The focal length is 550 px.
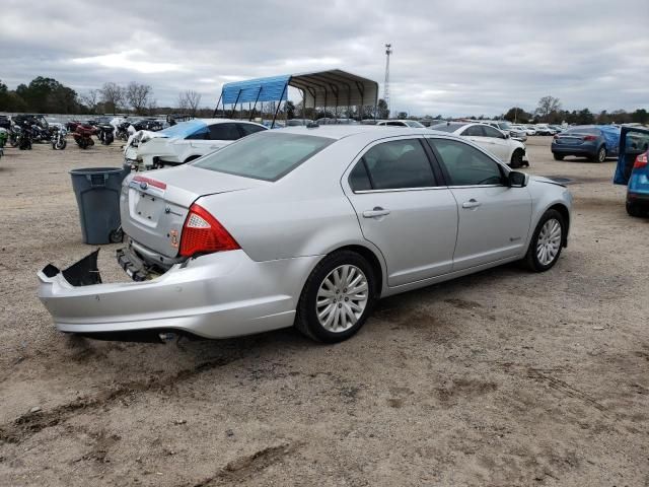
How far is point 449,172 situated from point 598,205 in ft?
23.8

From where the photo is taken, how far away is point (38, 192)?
11320mm

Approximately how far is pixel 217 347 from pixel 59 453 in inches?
55.1

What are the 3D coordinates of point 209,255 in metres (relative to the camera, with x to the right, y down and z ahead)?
(-0.69, 0.07, 3.31)

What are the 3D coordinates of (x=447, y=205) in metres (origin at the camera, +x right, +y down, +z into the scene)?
(1.03, -0.32, 4.58)

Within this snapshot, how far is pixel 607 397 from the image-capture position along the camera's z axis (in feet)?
11.1

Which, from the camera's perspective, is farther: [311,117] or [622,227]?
[311,117]

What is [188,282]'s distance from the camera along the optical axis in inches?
127

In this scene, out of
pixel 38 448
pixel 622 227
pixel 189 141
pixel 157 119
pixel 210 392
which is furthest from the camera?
pixel 157 119

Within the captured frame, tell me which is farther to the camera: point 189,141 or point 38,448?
point 189,141

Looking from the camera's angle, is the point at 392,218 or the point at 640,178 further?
the point at 640,178

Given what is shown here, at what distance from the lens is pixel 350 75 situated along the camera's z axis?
17547 millimetres

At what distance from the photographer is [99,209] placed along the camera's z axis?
21.6 ft

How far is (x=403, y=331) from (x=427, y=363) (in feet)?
1.88

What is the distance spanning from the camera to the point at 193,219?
334 cm

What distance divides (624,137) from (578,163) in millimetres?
10890

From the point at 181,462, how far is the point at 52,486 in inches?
22.5

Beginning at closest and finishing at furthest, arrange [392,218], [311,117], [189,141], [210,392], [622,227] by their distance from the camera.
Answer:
1. [210,392]
2. [392,218]
3. [622,227]
4. [189,141]
5. [311,117]

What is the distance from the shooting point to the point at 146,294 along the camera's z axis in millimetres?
3242

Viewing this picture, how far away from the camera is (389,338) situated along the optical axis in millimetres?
4199

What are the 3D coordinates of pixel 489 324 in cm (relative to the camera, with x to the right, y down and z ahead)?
(135, 66, 451)

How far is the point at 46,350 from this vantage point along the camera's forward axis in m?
3.88

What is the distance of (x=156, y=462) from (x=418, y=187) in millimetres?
2822
